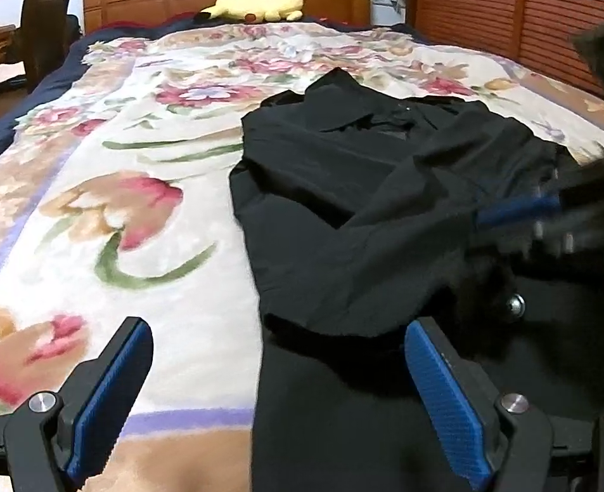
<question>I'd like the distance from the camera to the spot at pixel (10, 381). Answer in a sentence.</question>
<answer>I'd estimate 16 centimeters.</answer>
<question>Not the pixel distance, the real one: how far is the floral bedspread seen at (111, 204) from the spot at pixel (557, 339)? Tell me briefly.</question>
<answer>About 36 centimeters apart.</answer>
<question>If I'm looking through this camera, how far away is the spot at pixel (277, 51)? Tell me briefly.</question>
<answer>Looks like 102 centimeters.</answer>
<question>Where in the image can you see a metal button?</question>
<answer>(516, 303)</answer>
